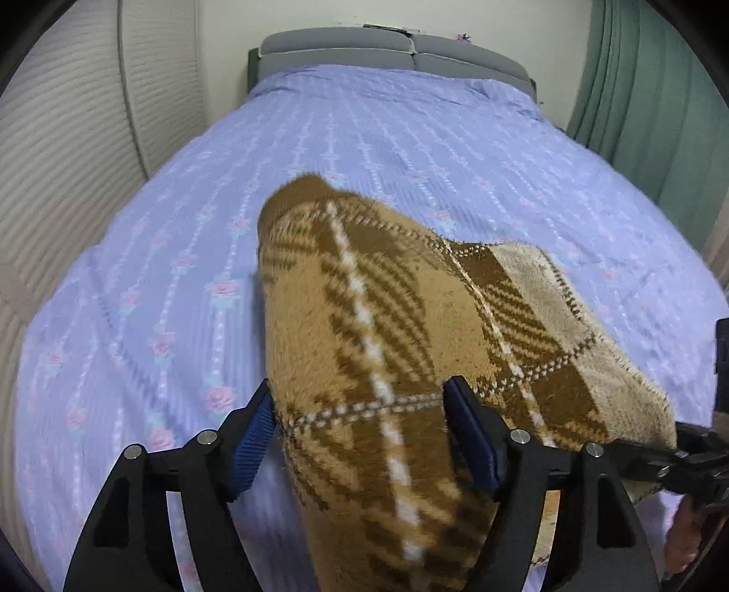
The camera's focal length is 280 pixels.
**For this image, determine the depth of the spot at pixel [164, 201]. (Unit: metres) Format: JSON**
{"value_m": 0.239}

**In terms of depth, which comes first from the camera: the spot at pixel [237, 222] or the spot at pixel [494, 338]? Format: JSON**
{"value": "spot at pixel [494, 338]"}

**Out of the spot at pixel [488, 473] and the spot at pixel [579, 265], which is closer in? Format: JSON**
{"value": "spot at pixel [488, 473]"}

**Find the depth of the spot at pixel [464, 252]. (Unit: metres) Format: JSON**
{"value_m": 0.148}

**Give me the direct distance from the spot at pixel [488, 473] to the spot at pixel [494, 338]. (Unit: metres) Format: JSON**
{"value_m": 0.064}

**How far into the scene is the spot at pixel [450, 99], counting from the camera? (Unit: metres) Format: JSON**
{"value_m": 0.695}

